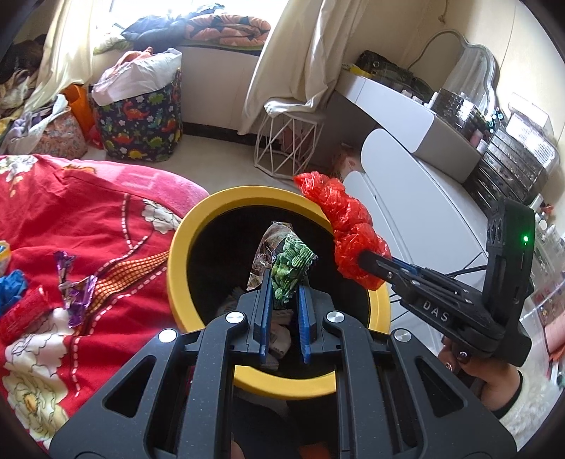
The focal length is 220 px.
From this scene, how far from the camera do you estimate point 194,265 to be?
0.685 ft

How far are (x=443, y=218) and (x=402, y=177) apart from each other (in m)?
0.19

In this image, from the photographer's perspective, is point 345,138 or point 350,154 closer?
point 350,154

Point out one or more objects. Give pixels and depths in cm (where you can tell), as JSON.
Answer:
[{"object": "red flowered bedspread", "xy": [89, 219]}, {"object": "crumpled green foil snack wrapper", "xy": [291, 269], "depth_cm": 10.4}]

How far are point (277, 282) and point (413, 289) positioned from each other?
0.299 ft

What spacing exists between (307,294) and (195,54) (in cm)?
145.2

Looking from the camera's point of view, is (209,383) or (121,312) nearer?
(209,383)

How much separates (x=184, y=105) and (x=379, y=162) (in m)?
1.23

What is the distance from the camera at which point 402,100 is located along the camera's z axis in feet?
1.75

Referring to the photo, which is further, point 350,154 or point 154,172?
point 350,154

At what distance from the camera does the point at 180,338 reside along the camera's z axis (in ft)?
0.22

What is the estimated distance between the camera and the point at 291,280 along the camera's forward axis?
102mm

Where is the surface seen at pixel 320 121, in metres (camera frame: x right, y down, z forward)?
(0.208, -0.557, 1.064)

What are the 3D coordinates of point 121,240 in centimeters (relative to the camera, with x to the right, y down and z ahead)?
(-19.2, 1.8, 20.8)

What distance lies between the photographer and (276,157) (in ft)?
4.48

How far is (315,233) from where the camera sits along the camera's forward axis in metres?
0.34

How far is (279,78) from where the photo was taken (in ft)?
3.33

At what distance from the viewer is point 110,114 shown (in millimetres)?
728
